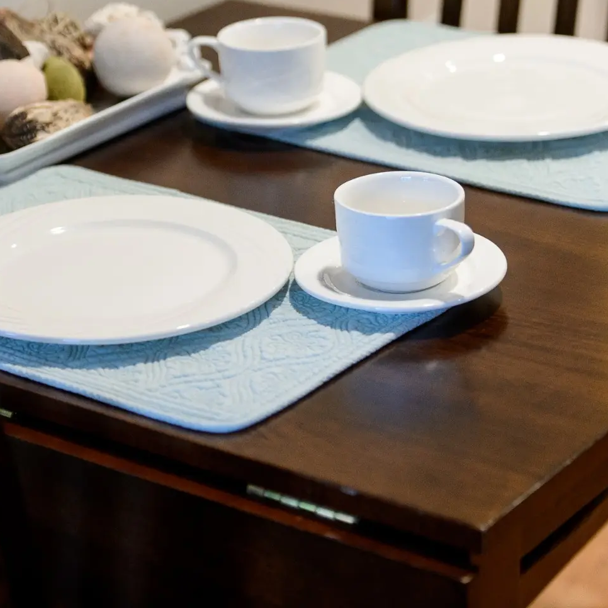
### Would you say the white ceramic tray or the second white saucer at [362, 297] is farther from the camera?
the white ceramic tray

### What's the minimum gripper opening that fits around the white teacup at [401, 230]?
approximately 0.09 m

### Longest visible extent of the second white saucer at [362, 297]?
approximately 0.15 m

